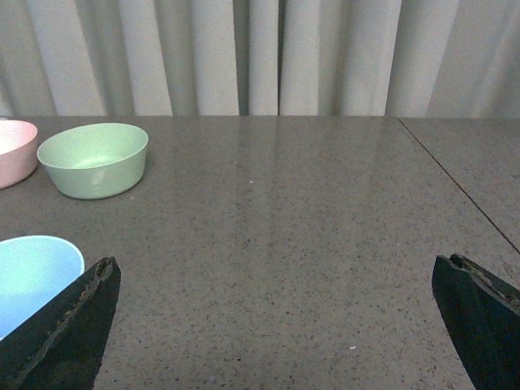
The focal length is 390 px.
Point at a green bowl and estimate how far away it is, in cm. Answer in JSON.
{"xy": [75, 158], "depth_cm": 47.3}
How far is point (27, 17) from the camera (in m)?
0.577
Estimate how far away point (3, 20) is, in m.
0.580
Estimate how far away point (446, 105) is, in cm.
64.3
